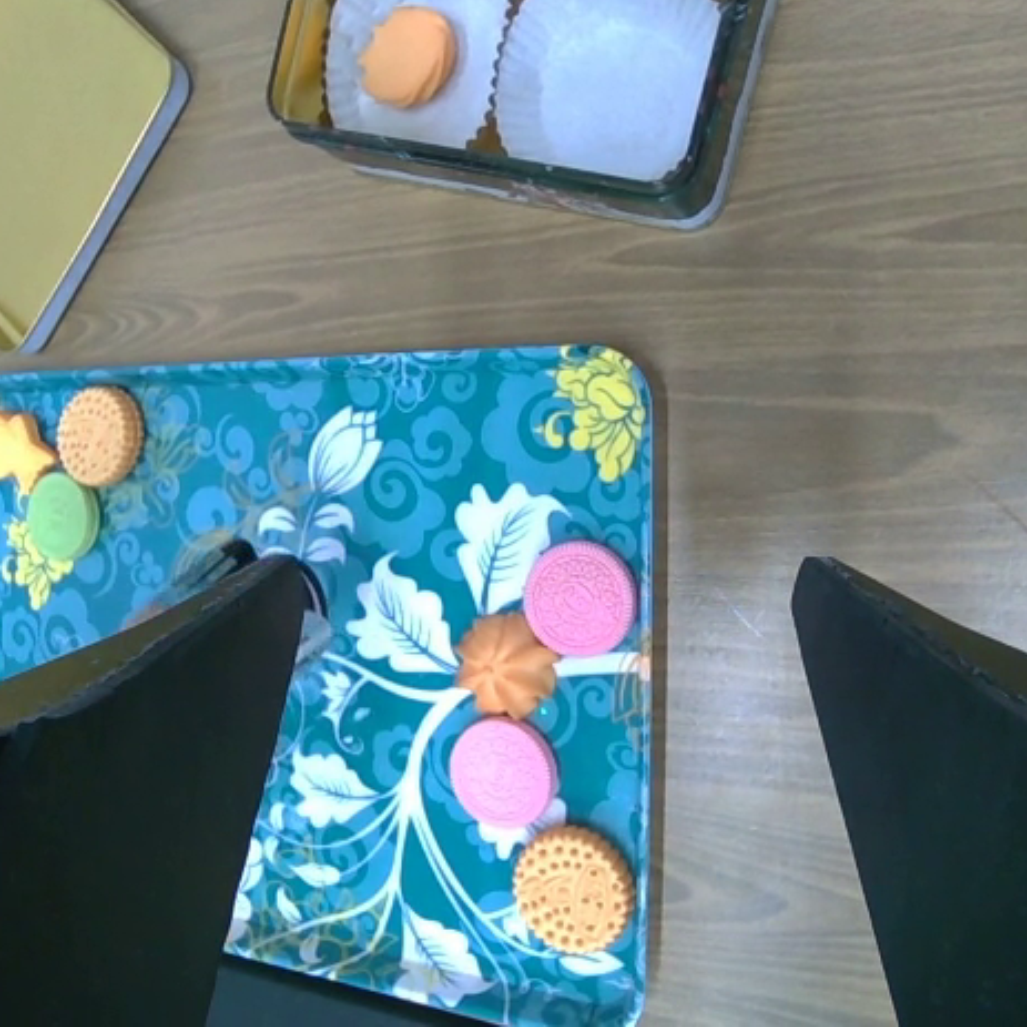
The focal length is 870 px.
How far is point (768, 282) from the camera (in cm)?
31.5
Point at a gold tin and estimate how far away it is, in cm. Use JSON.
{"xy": [29, 105], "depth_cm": 44.5}
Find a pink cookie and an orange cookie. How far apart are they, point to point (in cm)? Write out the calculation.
Pink cookie: pixel (502, 761), depth ≈ 34.5 cm
Orange cookie: pixel (571, 872), depth ≈ 33.1 cm
Difference across the image ≈ 4.7 cm
Depth difference = 34.5 - 33.1 = 1.4 cm
Distance = sqrt(difference across the image^2 + depth difference^2) = sqrt(4.7^2 + 1.4^2) = 4.9 cm
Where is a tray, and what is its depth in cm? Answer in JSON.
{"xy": [418, 473], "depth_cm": 36.3}
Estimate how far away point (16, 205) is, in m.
0.45
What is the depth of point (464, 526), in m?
0.36
